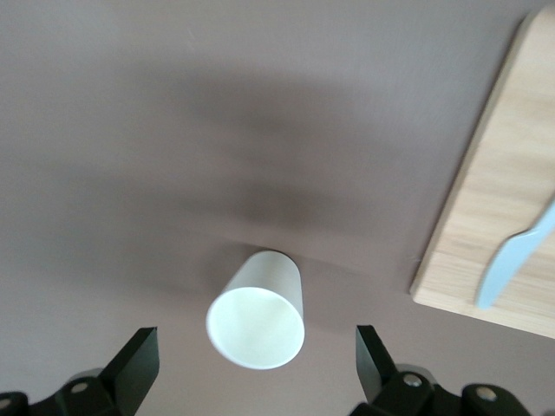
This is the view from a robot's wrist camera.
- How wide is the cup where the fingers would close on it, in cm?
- approximately 7.1 cm
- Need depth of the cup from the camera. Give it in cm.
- approximately 28.0 cm
